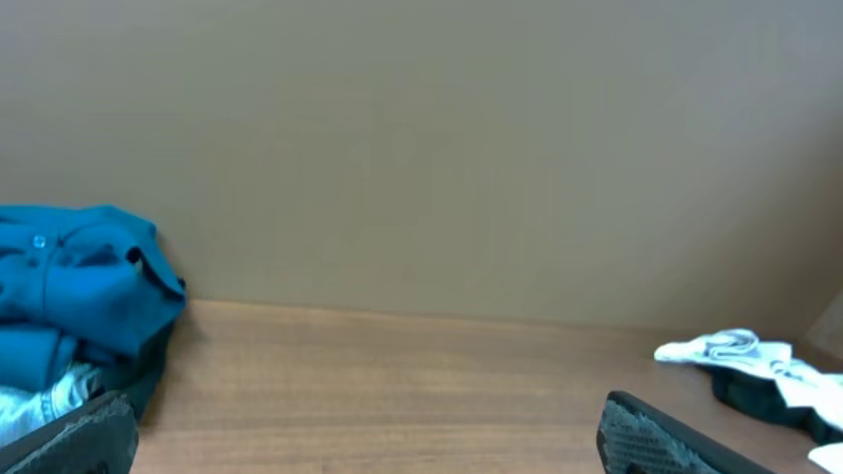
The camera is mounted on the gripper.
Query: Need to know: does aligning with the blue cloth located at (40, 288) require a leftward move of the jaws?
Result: yes
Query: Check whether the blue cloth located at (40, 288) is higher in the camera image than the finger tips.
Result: yes
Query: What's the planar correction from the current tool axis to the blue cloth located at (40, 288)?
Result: left by 26.0 centimetres, then down by 12.3 centimetres
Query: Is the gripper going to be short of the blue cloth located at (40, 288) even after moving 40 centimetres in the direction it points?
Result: no
